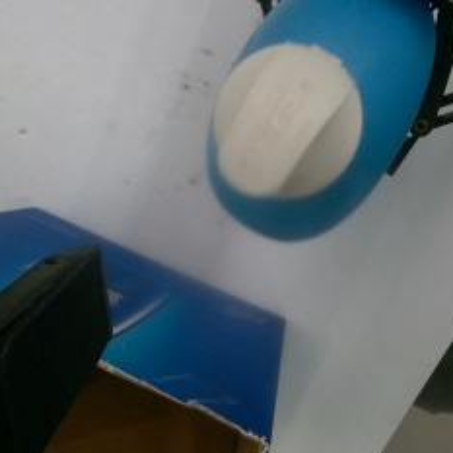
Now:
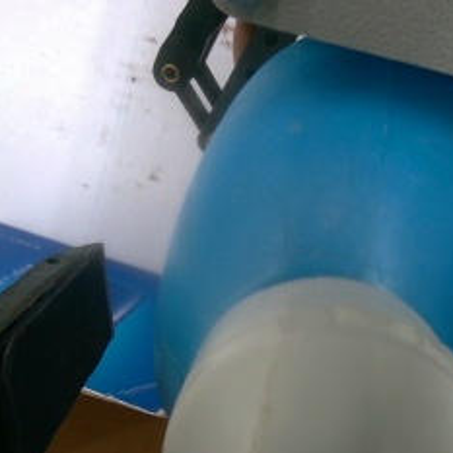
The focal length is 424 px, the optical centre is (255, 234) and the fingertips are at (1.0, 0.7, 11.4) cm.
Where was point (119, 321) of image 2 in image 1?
[152, 314]
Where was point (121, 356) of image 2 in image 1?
[152, 346]
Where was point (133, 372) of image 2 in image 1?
[166, 362]
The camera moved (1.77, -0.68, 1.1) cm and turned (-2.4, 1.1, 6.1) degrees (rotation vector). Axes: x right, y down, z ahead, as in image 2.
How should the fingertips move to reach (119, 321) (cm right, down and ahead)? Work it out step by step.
In image 1: (152, 314)
Lens distortion: small
Without the rotation = (152, 314) rotated by (2.4, -1.1, -6.1) degrees = (152, 307)
Disparity in x = 152 - 119 = 33 px
Pixels from centre = 152 - 255 = -103 px
Depth = (focal length * move right - pixels from centre * move ahead) / disparity = (424 * 1.77 - (-103) * 1.1) / 33 = (750.48 - (-113.3)) / 33 = 863.78 / 33 = 26.2 cm
Right of the camera = (x - centre x) * depth / focal length = (119 - 255) * 26.2 / 424 = -8.4 cm
Down from the camera = (y - centre y) * depth / focal length = (321 - 234) * 26.2 / 424 = 5.4 cm
Offset = (right, down, depth) - fingertips = (-8.4, 5.4, 26.2) - (1.0, 0.7, 11.4) = (-9.4, 4.7, 14.8) cm
Between the fingers? no
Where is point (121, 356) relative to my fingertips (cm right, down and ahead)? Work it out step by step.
In image 1: (152, 346)
Lens distortion: small
Without the rotation = (152, 346) rotated by (2.4, -1.1, -6.1) degrees = (156, 338)
Disparity in x = 156 - 121 = 35 px
Pixels from centre = 156 - 255 = -99 px
Depth = (focal length * move right - pixels from centre * move ahead) / disparity = (424 * 1.77 - (-99) * 1.1) / 35 = (750.48 - (-108.9)) / 35 = 859.38 / 35 = 24.6 cm
Right of the camera = (x - centre x) * depth / focal length = (121 - 255) * 24.6 / 424 = -7.8 cm
Down from the camera = (y - centre y) * depth / focal length = (356 - 234) * 24.6 / 424 = 7.1 cm
Offset = (right, down, depth) - fingertips = (-7.8, 7.1, 24.6) - (1.0, 0.7, 11.4) = (-8.8, 6.4, 13.2) cm
Between the fingers? no
